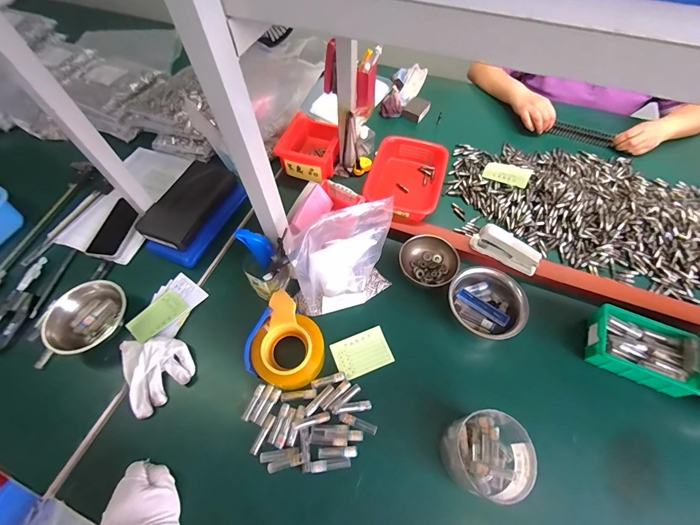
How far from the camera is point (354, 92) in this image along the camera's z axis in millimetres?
608

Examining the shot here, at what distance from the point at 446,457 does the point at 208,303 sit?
18.57 inches

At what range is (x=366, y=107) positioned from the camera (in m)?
0.64

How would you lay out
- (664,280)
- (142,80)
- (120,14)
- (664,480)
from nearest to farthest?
(664,480) < (664,280) < (142,80) < (120,14)

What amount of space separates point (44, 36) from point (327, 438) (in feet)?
4.29

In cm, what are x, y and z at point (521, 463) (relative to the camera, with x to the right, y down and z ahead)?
(22.8, 26.8, 42.1)

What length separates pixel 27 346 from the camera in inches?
20.92

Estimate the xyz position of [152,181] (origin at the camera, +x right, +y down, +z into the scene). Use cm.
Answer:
(-46.2, -18.9, 73.8)

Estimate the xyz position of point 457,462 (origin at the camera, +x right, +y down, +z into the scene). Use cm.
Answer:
(14.8, 27.4, 43.5)

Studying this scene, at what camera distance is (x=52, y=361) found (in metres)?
0.52

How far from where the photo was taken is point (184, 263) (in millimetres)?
595

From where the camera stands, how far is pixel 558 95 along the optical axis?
874 millimetres

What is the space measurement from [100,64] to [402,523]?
1163mm

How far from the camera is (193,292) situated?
59.2cm

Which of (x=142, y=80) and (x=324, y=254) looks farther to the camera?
(x=142, y=80)

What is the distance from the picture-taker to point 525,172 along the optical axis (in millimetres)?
667

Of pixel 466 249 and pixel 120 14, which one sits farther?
pixel 120 14

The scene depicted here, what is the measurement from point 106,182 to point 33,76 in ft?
0.88

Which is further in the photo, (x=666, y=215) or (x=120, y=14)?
(x=120, y=14)

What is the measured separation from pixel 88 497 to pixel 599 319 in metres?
0.81

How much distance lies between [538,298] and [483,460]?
29.4 centimetres

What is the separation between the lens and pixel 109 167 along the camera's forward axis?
710 mm

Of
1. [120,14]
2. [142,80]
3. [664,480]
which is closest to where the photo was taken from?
[664,480]
